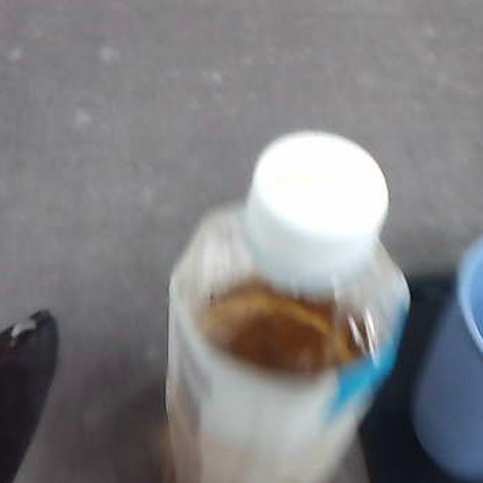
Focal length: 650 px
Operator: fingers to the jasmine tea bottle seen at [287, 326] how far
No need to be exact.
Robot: 0.03 meters
